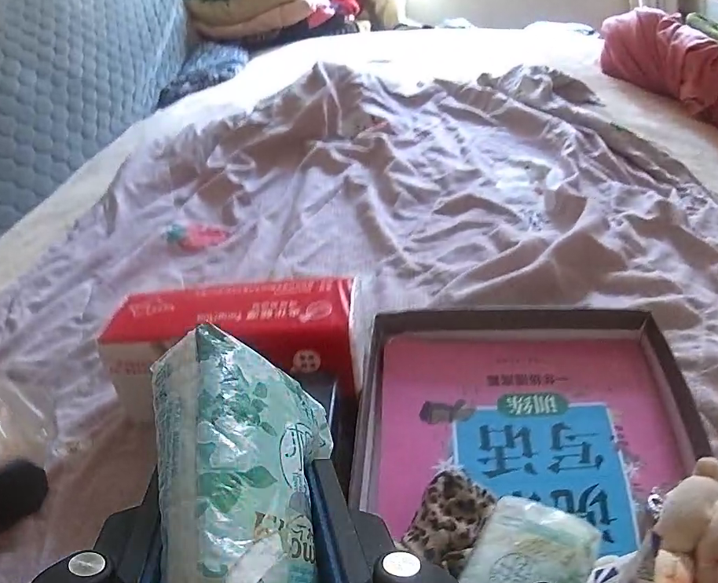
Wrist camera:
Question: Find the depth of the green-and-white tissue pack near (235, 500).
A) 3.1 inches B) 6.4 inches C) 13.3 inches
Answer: A) 3.1 inches

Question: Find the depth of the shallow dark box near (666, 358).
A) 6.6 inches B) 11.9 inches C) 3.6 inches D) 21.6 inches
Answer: B) 11.9 inches

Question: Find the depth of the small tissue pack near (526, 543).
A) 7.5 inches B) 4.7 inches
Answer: A) 7.5 inches

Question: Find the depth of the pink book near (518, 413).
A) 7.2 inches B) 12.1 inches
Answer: B) 12.1 inches

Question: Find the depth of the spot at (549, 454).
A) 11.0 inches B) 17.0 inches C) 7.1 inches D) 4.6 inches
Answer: A) 11.0 inches

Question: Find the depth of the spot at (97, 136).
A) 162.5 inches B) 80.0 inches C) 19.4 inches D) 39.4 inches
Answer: D) 39.4 inches

